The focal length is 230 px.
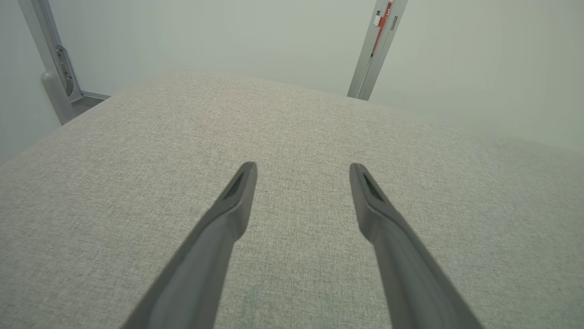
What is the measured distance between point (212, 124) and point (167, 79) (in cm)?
17.9

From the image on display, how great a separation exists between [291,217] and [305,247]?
0.029 m

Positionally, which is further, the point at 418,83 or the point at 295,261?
the point at 418,83

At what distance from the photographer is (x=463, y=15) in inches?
22.63

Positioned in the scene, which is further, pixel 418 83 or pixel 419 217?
pixel 418 83

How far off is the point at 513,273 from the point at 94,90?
1.220m

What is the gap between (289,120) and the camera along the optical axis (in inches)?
12.55

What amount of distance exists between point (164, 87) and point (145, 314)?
0.384 metres

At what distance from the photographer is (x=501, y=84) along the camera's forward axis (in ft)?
2.194

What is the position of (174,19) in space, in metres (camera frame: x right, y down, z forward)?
(-0.356, -0.438, 0.678)

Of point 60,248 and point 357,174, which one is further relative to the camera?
point 60,248

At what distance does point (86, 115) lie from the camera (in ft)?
0.966

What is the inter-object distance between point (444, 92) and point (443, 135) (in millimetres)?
455

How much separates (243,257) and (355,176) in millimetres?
116

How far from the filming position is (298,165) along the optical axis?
0.817 feet

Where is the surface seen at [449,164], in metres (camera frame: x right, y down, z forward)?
(0.206, -0.001, 0.295)

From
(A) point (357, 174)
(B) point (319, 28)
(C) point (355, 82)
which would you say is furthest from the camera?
(C) point (355, 82)

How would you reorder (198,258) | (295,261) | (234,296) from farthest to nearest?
(295,261) → (234,296) → (198,258)

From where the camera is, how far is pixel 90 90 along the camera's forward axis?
0.859m

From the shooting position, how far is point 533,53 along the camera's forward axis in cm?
60.3

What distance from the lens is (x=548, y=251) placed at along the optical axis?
0.213m

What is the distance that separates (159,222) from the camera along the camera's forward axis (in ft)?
0.593

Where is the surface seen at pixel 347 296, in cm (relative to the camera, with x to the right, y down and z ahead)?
(3.9, 9.3, 16.3)
